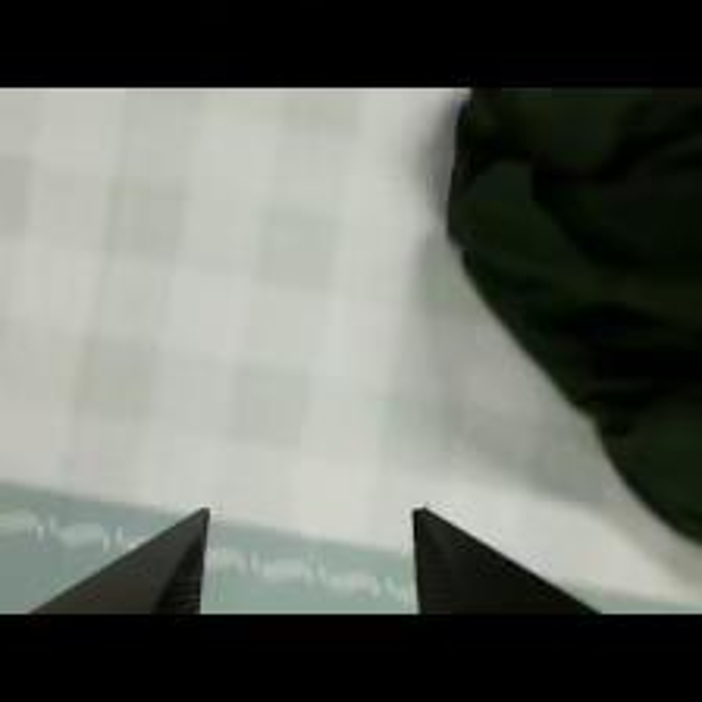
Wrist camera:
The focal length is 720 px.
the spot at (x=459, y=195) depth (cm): 37.6
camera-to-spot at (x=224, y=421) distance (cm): 38.7
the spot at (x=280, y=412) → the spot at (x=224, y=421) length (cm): 3.1
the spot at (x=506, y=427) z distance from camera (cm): 39.2
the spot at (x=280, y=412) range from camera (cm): 38.8
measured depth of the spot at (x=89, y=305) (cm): 38.5
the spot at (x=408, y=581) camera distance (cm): 38.9
